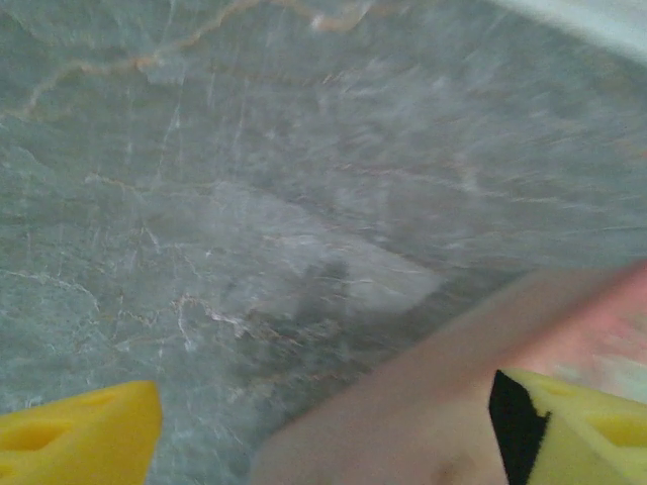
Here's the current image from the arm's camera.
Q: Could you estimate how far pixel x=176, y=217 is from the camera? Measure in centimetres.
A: Roughly 20.1 centimetres from the viewpoint.
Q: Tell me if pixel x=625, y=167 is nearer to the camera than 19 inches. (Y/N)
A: Y
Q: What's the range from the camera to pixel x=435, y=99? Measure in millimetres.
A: It's 207 millimetres away.
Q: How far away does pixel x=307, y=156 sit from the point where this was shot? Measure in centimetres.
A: Roughly 20.4 centimetres from the viewpoint.
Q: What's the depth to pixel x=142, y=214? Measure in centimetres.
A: Close to 20.2 centimetres.
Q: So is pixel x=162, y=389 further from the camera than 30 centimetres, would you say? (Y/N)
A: N
